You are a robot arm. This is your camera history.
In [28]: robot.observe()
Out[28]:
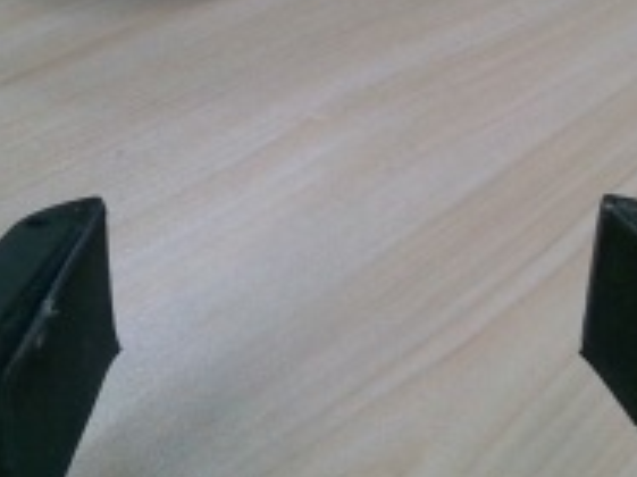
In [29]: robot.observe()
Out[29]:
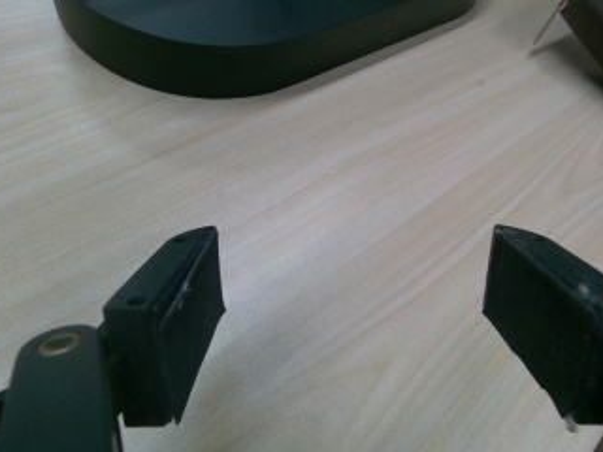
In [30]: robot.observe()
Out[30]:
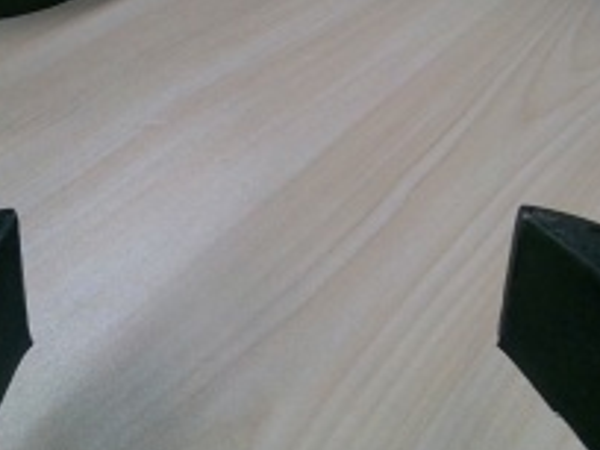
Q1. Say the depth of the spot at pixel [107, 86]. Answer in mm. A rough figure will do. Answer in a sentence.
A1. The spot at pixel [107, 86] is at a depth of 179 millimetres.

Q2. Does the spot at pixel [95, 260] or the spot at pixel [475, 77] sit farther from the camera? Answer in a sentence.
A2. As for the spot at pixel [95, 260] and the spot at pixel [475, 77], the farther away is the spot at pixel [475, 77].

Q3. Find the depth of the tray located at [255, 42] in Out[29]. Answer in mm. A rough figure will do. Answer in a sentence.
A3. The camera is separated from the tray located at [255, 42] in Out[29] by 176 millimetres.

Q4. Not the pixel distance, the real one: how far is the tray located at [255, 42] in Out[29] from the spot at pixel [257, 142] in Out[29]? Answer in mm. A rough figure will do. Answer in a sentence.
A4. As the crow flies, the tray located at [255, 42] in Out[29] to the spot at pixel [257, 142] in Out[29] is 42 millimetres.

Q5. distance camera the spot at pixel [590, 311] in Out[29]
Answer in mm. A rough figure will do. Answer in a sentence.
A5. Relative to the camera, the spot at pixel [590, 311] in Out[29] sits at a depth of 64 millimetres.

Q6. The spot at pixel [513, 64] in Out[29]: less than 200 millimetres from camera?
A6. nope

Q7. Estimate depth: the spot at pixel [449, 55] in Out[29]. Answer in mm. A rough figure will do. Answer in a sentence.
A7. Looking through the camera, the spot at pixel [449, 55] in Out[29] is about 247 millimetres away.

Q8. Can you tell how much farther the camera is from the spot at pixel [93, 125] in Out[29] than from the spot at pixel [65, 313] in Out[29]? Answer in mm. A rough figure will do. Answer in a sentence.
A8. From the camera, the spot at pixel [93, 125] in Out[29] is more distant than the spot at pixel [65, 313] in Out[29] by 39 millimetres.

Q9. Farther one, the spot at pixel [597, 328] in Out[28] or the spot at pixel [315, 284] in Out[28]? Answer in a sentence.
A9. Measured from the camera, the farther of the spot at pixel [597, 328] in Out[28] and the spot at pixel [315, 284] in Out[28] is the spot at pixel [315, 284] in Out[28].

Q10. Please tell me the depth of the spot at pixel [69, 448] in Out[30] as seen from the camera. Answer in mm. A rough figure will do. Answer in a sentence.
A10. Measured from the camera, the spot at pixel [69, 448] in Out[30] is 129 millimetres away.

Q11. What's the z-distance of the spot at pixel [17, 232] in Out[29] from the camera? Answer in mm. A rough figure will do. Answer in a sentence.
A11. The z-distance from the camera to the spot at pixel [17, 232] in Out[29] is 145 millimetres.

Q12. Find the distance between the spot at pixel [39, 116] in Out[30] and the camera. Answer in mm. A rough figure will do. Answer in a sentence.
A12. The spot at pixel [39, 116] in Out[30] sits 166 millimetres from the camera.

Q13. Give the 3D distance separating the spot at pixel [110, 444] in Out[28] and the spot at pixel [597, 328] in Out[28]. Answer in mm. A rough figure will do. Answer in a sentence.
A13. Measured in 3D, the distance from the spot at pixel [110, 444] in Out[28] to the spot at pixel [597, 328] in Out[28] is 87 millimetres.

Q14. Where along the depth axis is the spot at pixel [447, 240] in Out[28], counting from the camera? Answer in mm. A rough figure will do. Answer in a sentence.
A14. By my estimate, the spot at pixel [447, 240] in Out[28] is 178 millimetres from the camera.

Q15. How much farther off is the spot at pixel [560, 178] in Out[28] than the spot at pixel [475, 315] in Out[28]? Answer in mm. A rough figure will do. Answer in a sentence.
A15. The offset in depth of the spot at pixel [560, 178] in Out[28] relative to the spot at pixel [475, 315] in Out[28] is 27 millimetres.

